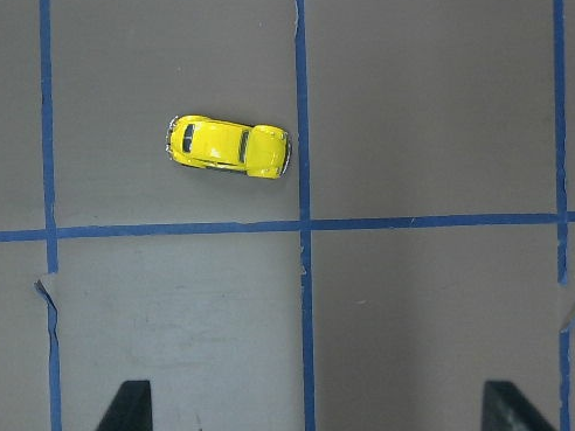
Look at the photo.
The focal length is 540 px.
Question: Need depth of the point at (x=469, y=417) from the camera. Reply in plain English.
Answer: From the lens, the point at (x=469, y=417) is about 0.524 m away.

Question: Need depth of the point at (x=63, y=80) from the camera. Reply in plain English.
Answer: From the lens, the point at (x=63, y=80) is about 0.501 m away.

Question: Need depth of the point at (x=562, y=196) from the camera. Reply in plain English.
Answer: From the lens, the point at (x=562, y=196) is about 0.515 m away.

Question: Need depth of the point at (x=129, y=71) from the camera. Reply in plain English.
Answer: From the lens, the point at (x=129, y=71) is about 0.503 m away.

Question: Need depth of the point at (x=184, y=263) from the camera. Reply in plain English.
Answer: From the lens, the point at (x=184, y=263) is about 0.513 m away.

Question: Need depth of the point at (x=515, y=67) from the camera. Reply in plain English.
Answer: From the lens, the point at (x=515, y=67) is about 0.508 m away.

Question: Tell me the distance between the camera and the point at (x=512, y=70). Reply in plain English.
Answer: Along the camera's viewing axis, the point at (x=512, y=70) is 0.508 m out.

